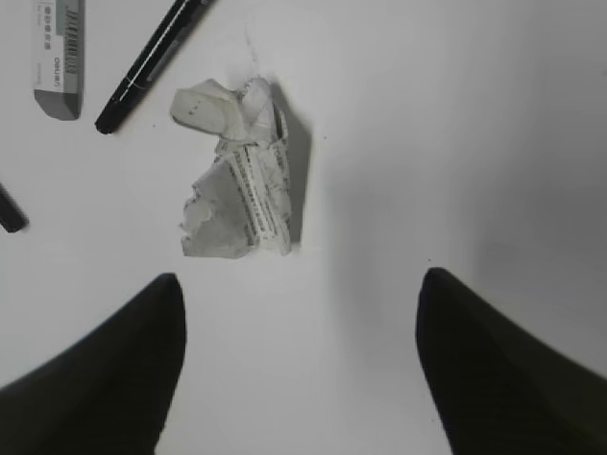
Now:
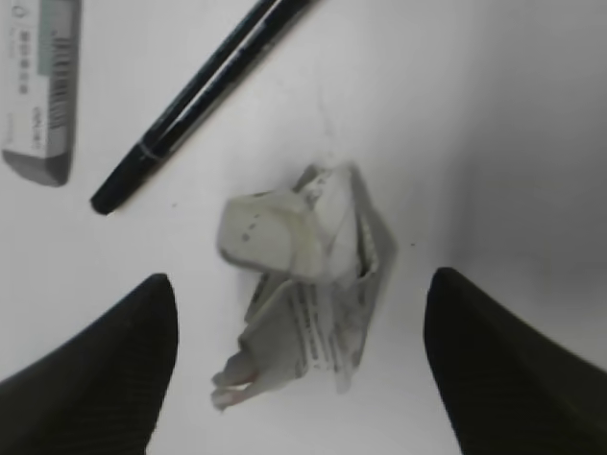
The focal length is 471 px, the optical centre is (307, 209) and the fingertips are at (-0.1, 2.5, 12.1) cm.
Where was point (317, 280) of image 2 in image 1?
[243, 142]
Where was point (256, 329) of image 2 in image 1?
[205, 180]
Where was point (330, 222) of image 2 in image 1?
[253, 109]
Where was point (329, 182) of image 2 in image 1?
[252, 85]
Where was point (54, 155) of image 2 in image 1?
[69, 92]
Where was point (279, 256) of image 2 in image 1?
[215, 126]
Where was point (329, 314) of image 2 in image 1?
[260, 178]
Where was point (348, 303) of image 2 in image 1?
[270, 165]
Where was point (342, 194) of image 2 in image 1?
[262, 92]
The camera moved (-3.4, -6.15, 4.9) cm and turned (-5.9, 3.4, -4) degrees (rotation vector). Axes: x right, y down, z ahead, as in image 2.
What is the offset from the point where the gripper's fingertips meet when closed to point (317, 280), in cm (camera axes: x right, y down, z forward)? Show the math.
Same point in image 1: (243, 142)
Lens distortion: small
With the camera's turn undone = (243, 142) rotated by (5.9, -3.4, 4) degrees = (219, 85)
Parallax in y = 85 - 280 = -195 px
Pixels from centre = 85 - 209 = -124 px
Depth = (focal length × move down - pixels from centre × move ahead) / parallax = (471 × (-6.15) - (-124) × 4.9) / (-195) = (-2896.65 - (-607.6)) / (-195) = -2289.05 / (-195) = 11.7 cm
Right of the camera = (x - centre x) × depth / focal length = (317 - 307) × 11.7 / 471 = 0.2 cm
Down from the camera = (y - centre y) × depth / focal length = (280 - 209) × 11.7 / 471 = 1.8 cm
Offset = (right, down, depth) - fingertips = (0.2, 1.8, 11.7) - (-0.1, 2.5, 12.1) = (0.3, -0.7, -0.4) cm
Is that point where the fingertips would close? yes
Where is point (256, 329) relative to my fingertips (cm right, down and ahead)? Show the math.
Same point in image 1: (205, 180)
Lens distortion: small
With the camera's turn undone = (205, 180) rotated by (5.9, -3.4, 4) degrees = (178, 122)
Parallax in y = 122 - 329 = -207 px
Pixels from centre = 122 - 209 = -87 px
Depth = (focal length × move down - pixels from centre × move ahead) / parallax = (471 × (-6.15) - (-87) × 4.9) / (-207) = (-2896.65 - (-426.3)) / (-207) = -2470.35 / (-207) = 11.9 cm
Right of the camera = (x - centre x) × depth / focal length = (256 - 307) × 11.9 / 471 = -1.3 cm
Down from the camera = (y - centre y) × depth / focal length = (329 - 209) × 11.9 / 471 = 3.0 cm
Offset = (right, down, depth) - fingertips = (-1.3, 3.0, 11.9) - (-0.1, 2.5, 12.1) = (-1.2, 0.5, -0.2) cm
Is that point where the fingertips would close? yes
